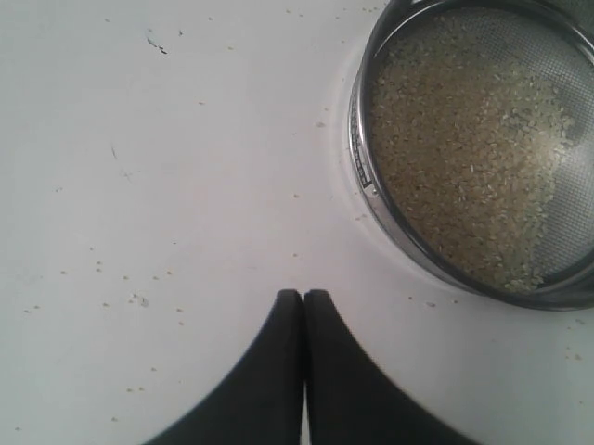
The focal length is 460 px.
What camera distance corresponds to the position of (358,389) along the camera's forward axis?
0.072 m

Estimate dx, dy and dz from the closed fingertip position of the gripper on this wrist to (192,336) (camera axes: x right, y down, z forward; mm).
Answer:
(-56, 40, 124)

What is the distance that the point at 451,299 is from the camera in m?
0.268

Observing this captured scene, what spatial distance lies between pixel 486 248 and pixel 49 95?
26.5 centimetres

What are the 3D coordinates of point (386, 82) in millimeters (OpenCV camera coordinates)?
(56, -73, 280)

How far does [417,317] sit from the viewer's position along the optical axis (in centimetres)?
26.3

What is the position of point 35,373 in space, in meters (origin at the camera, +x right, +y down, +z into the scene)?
(-0.129, 0.085, 0.230)

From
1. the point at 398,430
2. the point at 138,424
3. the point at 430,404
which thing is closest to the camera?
the point at 398,430

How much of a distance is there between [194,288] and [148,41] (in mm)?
149

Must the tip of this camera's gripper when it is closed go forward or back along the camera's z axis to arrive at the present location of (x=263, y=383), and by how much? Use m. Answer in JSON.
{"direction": "back", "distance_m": 0.045}

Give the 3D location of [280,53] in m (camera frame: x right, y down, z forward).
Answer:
(-0.009, -0.092, 0.284)

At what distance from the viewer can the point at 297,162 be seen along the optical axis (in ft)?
0.893

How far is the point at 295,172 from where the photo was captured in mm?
271

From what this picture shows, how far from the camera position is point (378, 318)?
260 mm

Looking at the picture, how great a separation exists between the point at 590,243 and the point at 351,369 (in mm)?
267

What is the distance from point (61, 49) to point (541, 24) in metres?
0.302

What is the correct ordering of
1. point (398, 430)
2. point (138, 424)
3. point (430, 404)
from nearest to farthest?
point (398, 430) → point (138, 424) → point (430, 404)

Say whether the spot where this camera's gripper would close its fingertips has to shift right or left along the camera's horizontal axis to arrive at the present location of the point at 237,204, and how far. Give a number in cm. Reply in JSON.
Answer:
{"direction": "left", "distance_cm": 3.5}

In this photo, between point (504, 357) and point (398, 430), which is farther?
point (504, 357)

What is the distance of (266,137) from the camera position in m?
0.273

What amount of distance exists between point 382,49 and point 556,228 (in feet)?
0.500

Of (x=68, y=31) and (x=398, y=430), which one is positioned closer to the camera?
(x=398, y=430)

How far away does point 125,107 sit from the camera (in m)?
0.264

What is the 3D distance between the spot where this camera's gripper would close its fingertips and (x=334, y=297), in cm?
14.3

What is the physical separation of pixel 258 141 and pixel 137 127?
0.227ft

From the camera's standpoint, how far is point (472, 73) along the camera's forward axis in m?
0.292
